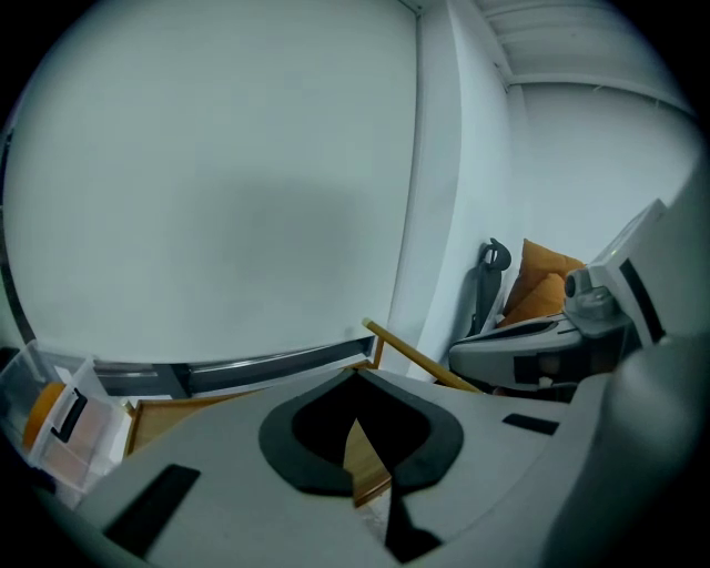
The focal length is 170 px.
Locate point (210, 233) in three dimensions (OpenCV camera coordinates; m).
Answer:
(-0.348, -0.131, 0.322)

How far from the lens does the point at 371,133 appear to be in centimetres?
43.3

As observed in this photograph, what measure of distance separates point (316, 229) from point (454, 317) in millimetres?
857

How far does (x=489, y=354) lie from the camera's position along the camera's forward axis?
91 millimetres

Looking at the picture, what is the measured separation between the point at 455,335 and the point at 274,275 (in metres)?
1.105

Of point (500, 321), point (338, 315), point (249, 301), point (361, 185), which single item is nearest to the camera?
point (249, 301)

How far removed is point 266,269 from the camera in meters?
0.423

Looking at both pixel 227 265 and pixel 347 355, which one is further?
pixel 347 355

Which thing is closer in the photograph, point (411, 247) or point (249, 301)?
point (249, 301)

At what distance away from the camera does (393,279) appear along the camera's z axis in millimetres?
678

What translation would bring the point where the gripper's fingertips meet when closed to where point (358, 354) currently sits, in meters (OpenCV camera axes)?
(0.019, 0.327, 0.801)

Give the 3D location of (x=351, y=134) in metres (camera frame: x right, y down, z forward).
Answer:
(-0.009, -0.466, 0.407)

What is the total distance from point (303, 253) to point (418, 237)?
0.430 meters

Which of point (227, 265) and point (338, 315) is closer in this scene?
point (227, 265)

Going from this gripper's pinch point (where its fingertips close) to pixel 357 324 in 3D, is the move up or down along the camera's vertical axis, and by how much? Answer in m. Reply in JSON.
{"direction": "down", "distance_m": 0.095}

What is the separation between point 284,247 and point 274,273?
0.249ft

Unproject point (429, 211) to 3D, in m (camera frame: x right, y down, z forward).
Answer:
(0.279, -0.281, 0.556)

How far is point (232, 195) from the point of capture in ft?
1.055

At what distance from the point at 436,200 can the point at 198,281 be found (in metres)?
0.778

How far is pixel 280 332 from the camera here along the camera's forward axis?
497 millimetres

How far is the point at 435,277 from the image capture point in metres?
0.571

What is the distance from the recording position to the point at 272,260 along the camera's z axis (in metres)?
0.424

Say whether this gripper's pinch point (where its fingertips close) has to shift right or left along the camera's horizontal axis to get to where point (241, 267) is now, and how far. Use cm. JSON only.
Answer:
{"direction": "left", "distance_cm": 30.1}

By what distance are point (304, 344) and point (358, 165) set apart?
0.618 metres

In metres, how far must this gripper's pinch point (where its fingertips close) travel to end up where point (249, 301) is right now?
0.433

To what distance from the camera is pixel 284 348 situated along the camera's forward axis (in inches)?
20.51

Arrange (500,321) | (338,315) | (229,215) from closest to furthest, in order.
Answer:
(229,215) → (338,315) → (500,321)
